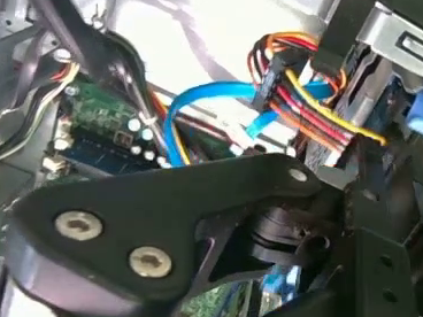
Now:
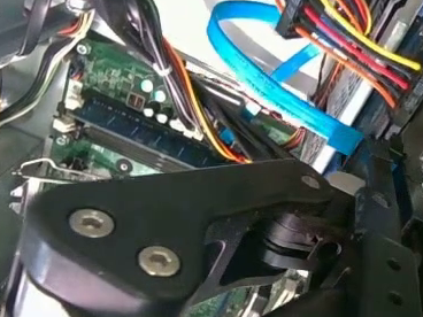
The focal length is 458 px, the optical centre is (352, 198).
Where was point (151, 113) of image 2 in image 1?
[138, 150]
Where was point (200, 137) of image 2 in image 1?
hidden
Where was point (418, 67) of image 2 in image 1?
[384, 141]
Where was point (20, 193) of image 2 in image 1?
hidden
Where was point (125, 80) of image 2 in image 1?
[113, 119]
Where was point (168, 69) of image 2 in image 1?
[153, 117]
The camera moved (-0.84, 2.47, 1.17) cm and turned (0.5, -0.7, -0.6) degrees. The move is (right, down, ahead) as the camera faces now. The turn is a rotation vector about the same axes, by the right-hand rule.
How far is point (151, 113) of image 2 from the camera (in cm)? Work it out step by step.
Same point in image 1: (138, 150)
Lens distortion: small
Corrected for the turn = (138, 150) rotated by (-0.5, 0.7, 0.6) degrees = (145, 152)
Parallax in y = 152 − 113 = 39 px
Pixels from centre = 152 − 198 = -46 px
Depth = (focal length × move down − pixels from centre × move ahead) / parallax = (458 × 2.47 − (-46) × 1.17) / 39 = (1131.26 − (-53.82)) / 39 = 1185.08 / 39 = 30.4 cm
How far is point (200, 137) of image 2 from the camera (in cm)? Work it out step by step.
Same point in image 1: hidden, so can't triangulate
Depth by eye ≈ 29.4 cm
